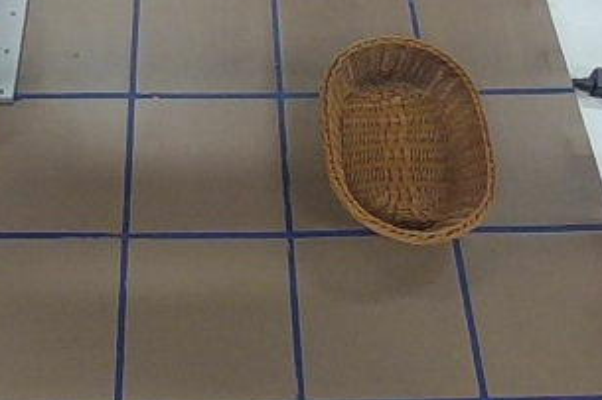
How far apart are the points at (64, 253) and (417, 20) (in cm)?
71.2
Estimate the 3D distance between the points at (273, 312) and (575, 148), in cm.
54.7
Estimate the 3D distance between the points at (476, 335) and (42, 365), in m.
0.590
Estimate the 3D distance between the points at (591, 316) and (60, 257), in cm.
74.9
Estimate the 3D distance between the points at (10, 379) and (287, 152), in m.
0.515
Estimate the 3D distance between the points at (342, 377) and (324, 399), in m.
0.037
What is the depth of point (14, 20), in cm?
125.2
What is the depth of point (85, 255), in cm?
105.3
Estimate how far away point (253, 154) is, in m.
1.127
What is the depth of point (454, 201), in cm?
105.7
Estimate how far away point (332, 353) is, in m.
0.978
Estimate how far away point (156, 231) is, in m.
1.070
